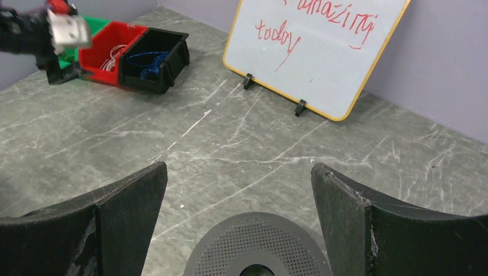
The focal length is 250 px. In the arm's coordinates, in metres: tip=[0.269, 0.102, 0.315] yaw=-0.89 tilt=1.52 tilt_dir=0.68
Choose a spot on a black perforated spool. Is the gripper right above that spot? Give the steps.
Black perforated spool: pixel (256, 238)
Spot straight below the gripper: (249, 257)
Gap right in the picture ≈ 0.011 m
Gap up in the picture ≈ 0.025 m
Picture right, in the arm's axes = (cos(yaw), sin(yaw)) = (cos(-0.89), sin(-0.89)) = (0.629, -0.777)
Picture up, in the arm's axes = (-sin(yaw), cos(yaw)) = (0.777, 0.629)
Move = gap right × picture right + gap up × picture up = 0.011 × (0.629, -0.777) + 0.025 × (0.777, 0.629) = (0.026, 0.007) m
Goal = tip + move = (0.269, 0.102) + (0.026, 0.007) = (0.295, 0.109) m
Length of the move = √(0.026² + 0.007²) = 0.027 m
Lined up (within 0.02 m)? 0.027 ≥ 0.02, so no
